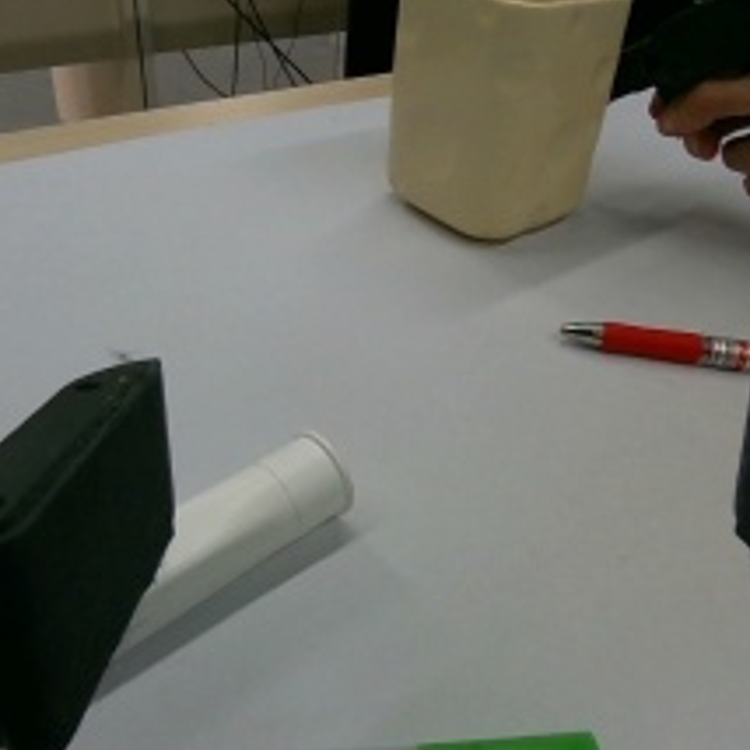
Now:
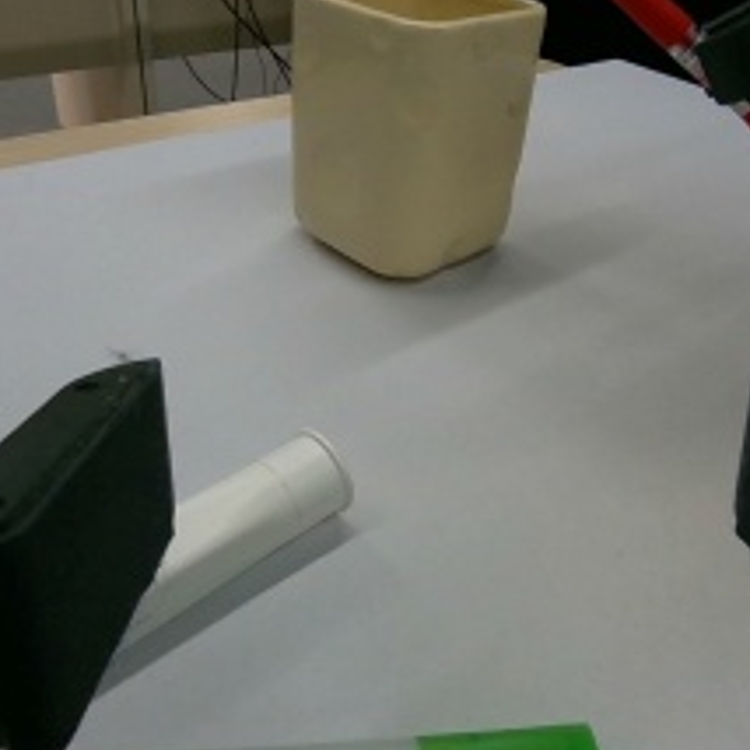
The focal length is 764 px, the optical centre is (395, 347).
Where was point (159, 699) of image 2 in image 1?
[156, 705]
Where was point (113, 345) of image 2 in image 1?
[112, 343]
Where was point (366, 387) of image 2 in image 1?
[367, 387]
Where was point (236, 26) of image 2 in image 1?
[237, 19]
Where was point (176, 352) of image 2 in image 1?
[175, 350]
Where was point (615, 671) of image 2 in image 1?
[618, 677]
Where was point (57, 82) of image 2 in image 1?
[57, 76]
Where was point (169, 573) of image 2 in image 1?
[169, 575]
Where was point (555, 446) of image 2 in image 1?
[558, 448]
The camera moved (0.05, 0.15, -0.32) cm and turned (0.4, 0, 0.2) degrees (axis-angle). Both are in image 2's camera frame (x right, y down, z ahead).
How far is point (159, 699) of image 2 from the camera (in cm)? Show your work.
Match in image 1: (156, 705)
Lens distortion: small
Corrected for the turn = (156, 705) rotated by (-0.4, 0, -0.2) degrees = (156, 712)
Disparity in y = 712 - 699 = 13 px
Pixels from centre = 712 - 347 = 365 px
Depth = (focal length × move down - pixels from centre × move ahead) / disparity = (764 × 0.15 - 365 × (-0.32)) / 13 = (114.6 - (-116.8)) / 13 = 231.4 / 13 = 17.8 cm
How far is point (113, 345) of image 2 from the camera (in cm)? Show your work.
Match in image 1: (112, 343)
Lens distortion: small
Corrected for the turn = (112, 343) rotated by (-0.4, 0, -0.2) degrees = (112, 349)
Disparity in y = 349 - 345 = 4 px, too small to triangulate
Depth ≈ 28.8 cm
